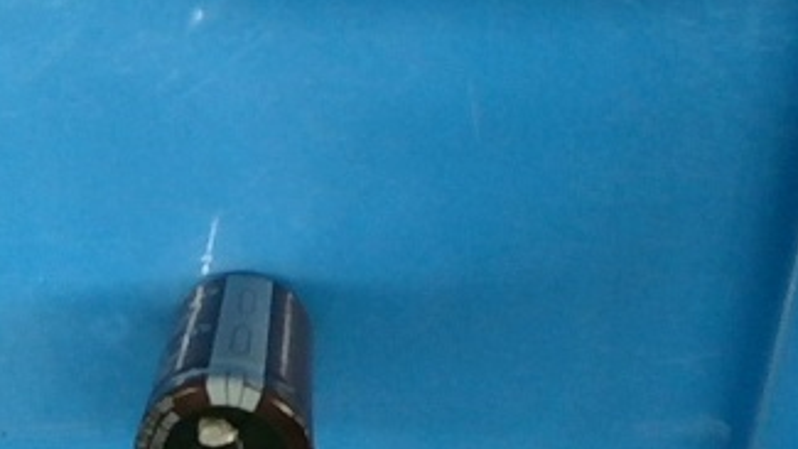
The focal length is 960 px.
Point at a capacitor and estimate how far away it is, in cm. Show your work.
Position in the image: (229, 403)
Edges: (148, 403), (310, 403)
Size in the image = 310 - 148 = 162 px
Actual size ~ 2.7 cm
Distance from the camera = focal length * actual size / size in the image = 960 * 2.7 / 162 = 16.0 cm
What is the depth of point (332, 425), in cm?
21.0
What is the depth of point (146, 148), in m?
0.189
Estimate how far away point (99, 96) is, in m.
0.185
